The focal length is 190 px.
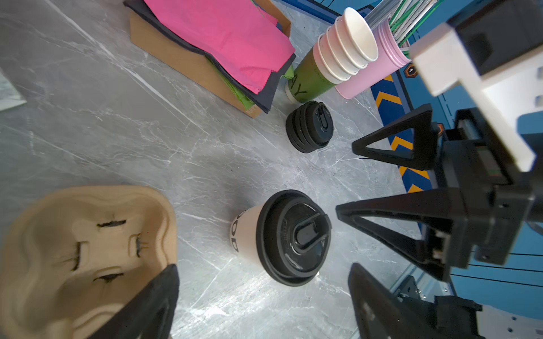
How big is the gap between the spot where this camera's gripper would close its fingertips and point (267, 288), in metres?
0.23

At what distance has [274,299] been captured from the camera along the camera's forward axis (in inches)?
11.28

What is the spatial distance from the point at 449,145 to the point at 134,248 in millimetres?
287

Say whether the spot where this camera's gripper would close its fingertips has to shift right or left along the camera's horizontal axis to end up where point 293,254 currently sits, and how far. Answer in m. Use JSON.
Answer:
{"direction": "right", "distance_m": 0.028}

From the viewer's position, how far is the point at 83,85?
224 millimetres

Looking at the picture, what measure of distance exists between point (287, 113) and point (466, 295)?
759 millimetres

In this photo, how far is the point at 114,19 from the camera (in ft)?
0.85

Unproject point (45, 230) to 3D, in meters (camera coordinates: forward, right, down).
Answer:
(0.144, -0.166, 0.046)

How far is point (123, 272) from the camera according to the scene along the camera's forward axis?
18.6 cm

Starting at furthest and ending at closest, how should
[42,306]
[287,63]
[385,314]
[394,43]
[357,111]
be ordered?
1. [357,111]
2. [394,43]
3. [287,63]
4. [42,306]
5. [385,314]

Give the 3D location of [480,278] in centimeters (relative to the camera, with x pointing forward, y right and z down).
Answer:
(55.1, 62.7, 30.5)

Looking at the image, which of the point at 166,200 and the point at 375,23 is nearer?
the point at 166,200

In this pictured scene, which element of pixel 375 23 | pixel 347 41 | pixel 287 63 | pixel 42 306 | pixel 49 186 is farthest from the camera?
pixel 375 23

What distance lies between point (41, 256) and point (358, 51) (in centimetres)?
40.4

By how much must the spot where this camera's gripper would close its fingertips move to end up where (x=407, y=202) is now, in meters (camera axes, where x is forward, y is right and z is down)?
(0.031, 0.095, -0.028)

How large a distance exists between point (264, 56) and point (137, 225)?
0.30 meters

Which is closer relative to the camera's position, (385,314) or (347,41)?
(385,314)

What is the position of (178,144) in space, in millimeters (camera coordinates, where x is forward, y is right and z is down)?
(266, -119, -28)

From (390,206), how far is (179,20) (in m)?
0.31

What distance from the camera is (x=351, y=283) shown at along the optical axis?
9.4 centimetres

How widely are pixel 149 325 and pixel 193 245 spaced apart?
0.596 ft

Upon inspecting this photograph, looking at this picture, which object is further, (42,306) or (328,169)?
(328,169)

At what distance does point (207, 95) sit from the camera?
31.0 cm

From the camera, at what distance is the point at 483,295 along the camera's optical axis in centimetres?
54.9

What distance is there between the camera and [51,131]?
199mm

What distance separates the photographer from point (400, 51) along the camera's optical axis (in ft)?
1.35

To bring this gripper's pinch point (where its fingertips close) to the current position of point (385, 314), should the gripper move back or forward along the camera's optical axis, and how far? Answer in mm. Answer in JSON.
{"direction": "back", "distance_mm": 26}
